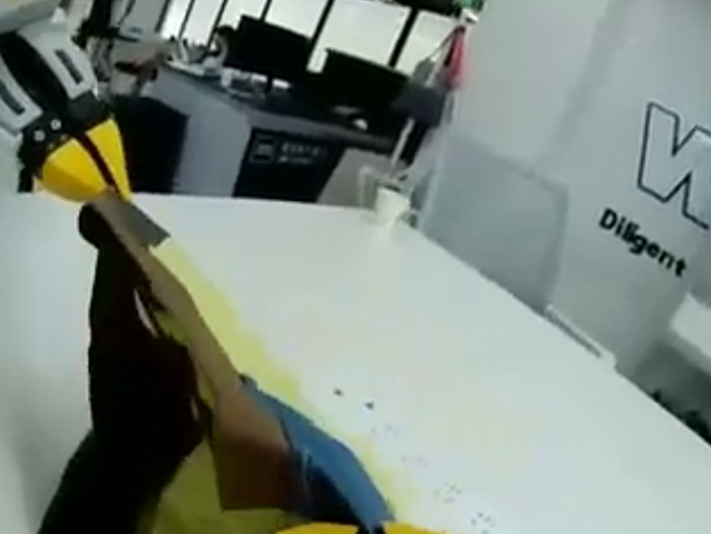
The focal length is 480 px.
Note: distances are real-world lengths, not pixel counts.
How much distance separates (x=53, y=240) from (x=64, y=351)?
0.21m

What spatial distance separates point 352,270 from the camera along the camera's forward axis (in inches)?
29.25

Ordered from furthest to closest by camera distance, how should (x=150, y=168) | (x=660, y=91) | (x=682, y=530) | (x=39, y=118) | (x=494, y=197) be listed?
1. (x=150, y=168)
2. (x=660, y=91)
3. (x=494, y=197)
4. (x=682, y=530)
5. (x=39, y=118)

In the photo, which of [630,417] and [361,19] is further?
[361,19]

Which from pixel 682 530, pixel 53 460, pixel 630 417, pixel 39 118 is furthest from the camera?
pixel 630 417

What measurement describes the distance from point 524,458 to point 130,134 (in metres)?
2.71

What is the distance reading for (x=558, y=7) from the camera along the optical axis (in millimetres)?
2143

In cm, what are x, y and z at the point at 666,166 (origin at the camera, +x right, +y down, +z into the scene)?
(159.5, -54.8, 206.1)

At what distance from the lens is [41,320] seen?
371 mm

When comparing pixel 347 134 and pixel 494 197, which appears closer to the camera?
pixel 494 197

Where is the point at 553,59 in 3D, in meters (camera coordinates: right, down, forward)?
(1.025, -1.101, 2.195)

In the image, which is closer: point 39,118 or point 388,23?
point 39,118

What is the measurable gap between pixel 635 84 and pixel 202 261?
246.9cm

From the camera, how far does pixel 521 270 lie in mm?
1243

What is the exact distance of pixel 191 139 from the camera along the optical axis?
241.1cm

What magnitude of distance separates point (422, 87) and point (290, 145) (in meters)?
0.80

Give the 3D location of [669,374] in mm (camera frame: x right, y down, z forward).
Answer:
(1539, 502, 1946)

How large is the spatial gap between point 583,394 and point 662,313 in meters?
1.88

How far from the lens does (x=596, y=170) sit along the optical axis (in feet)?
7.51

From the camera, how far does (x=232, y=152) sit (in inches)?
86.82

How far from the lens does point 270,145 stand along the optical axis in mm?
2244

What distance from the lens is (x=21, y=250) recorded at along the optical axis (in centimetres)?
44.8

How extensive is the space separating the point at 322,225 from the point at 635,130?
6.837 ft
